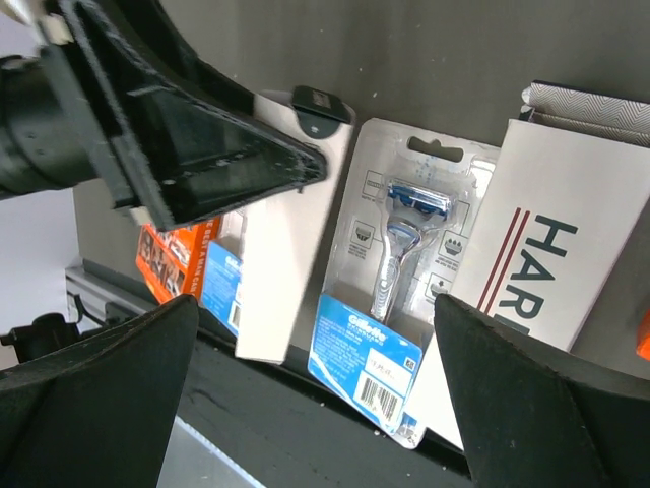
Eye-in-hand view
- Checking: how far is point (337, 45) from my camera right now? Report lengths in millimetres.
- 267 mm or so.
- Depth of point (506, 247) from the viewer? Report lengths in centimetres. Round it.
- It's 18 cm away.
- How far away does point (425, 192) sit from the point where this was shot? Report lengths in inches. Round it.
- It's about 9 in away.
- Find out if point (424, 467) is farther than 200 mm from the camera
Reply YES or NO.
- YES.
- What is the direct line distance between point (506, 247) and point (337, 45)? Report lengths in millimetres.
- It comes to 179 mm.
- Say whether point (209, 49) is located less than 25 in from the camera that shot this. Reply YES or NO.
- YES.
